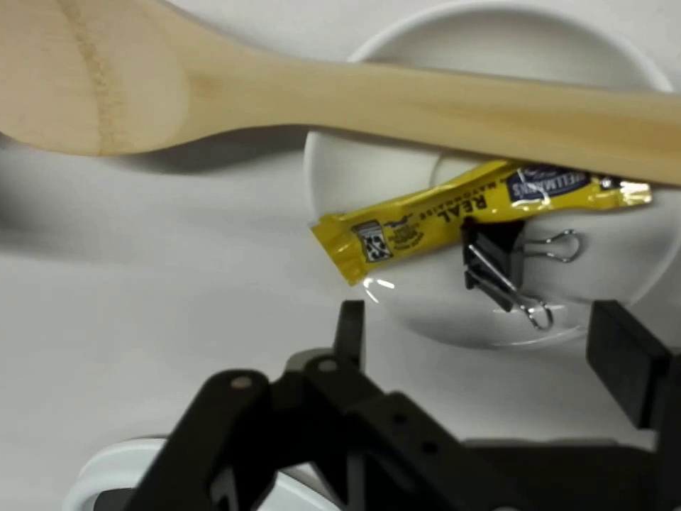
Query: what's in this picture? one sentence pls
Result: A wooden spoon lies across a white bowl-like dish with a yellow Hellmann's mayonnaise packet and a black binder clip, with black gripper fingers in the foreground and part of a white object at the bottom left.
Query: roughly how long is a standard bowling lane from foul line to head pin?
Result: About 18 m (60 ft)
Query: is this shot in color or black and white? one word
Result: Color
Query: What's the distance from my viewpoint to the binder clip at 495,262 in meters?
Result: Approximately 0.169 meters
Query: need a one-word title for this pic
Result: Clutter
